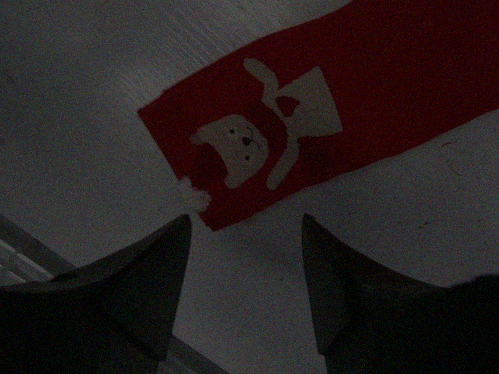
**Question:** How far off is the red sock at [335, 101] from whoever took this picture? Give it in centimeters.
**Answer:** About 16.0 centimeters

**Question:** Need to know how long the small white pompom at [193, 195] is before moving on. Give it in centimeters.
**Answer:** About 2.2 centimeters

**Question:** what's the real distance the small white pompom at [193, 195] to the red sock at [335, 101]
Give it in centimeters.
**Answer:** About 9.3 centimeters

